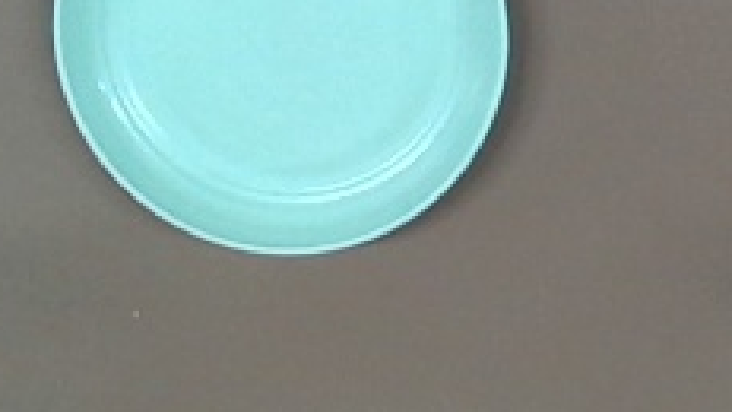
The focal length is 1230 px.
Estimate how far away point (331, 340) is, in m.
0.591
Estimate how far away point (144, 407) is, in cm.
59.9
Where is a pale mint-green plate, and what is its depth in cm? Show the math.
Position in the image: (280, 23)
Endpoints: (55, 31), (508, 31)
Size in pixels = 508 - 55 = 453 px
Physical size ≈ 19.9 cm
Depth = focal length · physical size / size in pixels = 1230 · 19.9 / 453 = 54.0 cm
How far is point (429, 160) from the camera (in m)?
0.557
